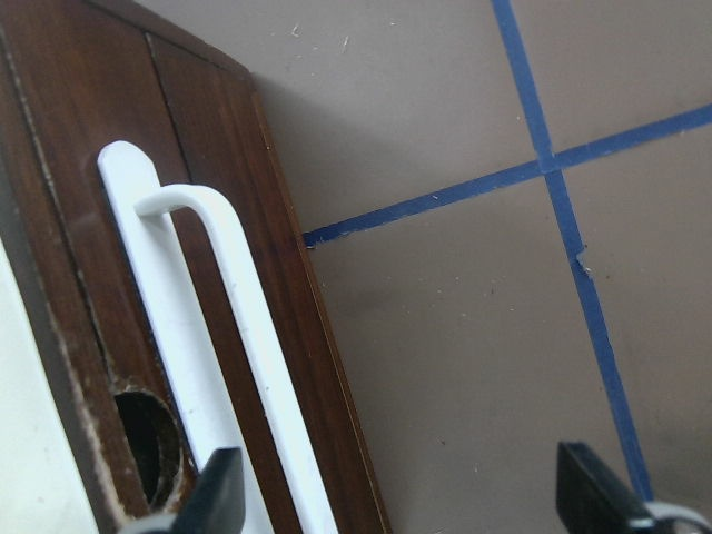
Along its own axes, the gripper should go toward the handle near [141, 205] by 86 millimetres left and 77 millimetres up.
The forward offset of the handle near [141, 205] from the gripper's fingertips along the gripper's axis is 22 millimetres.
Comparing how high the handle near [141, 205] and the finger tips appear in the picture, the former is higher.
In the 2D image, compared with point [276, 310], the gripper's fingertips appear lower.
